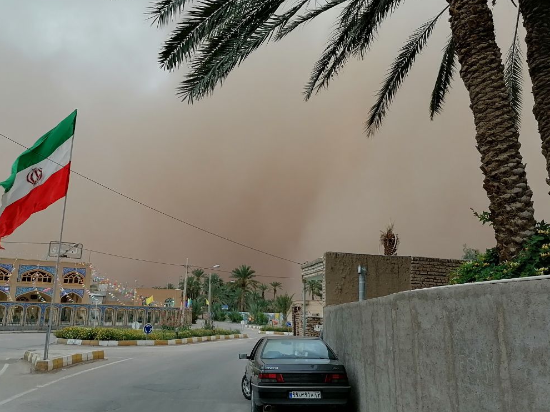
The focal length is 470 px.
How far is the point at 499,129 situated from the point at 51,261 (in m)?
47.7

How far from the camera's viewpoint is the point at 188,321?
2150 inches

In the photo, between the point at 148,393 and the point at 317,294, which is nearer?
the point at 148,393

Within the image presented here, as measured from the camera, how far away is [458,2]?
28.0 ft

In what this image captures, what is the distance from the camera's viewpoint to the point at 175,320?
169ft

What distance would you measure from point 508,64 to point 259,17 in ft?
26.9

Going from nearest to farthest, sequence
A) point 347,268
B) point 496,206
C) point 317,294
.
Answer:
point 496,206 < point 347,268 < point 317,294

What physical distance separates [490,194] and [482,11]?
3189mm

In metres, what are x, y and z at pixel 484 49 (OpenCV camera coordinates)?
(3.52, -2.64, 8.18)

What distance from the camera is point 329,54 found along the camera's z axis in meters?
12.9

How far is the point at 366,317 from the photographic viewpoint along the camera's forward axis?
292 inches

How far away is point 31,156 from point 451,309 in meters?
15.1

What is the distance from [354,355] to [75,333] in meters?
24.3

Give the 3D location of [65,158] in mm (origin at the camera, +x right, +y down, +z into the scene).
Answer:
(-6936, -1572, 15222)

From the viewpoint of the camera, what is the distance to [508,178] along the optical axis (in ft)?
24.8

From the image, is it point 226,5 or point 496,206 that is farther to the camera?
point 226,5

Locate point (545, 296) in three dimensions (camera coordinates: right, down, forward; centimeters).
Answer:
(174, 58, 316)

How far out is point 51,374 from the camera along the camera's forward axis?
515 inches

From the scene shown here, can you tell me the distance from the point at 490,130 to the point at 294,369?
498 centimetres

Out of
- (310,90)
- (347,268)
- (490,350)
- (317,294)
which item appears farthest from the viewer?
(317,294)

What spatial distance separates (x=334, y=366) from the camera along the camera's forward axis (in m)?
7.78

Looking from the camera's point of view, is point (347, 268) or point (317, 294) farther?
point (317, 294)

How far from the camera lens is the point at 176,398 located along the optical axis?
9.77 meters
